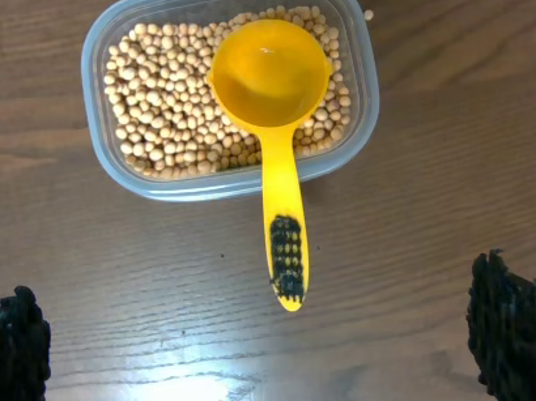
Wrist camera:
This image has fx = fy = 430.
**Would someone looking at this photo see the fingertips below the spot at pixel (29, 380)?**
No.

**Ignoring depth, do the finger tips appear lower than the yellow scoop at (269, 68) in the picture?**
Yes.

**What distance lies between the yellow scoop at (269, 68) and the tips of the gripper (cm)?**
18.0 cm.

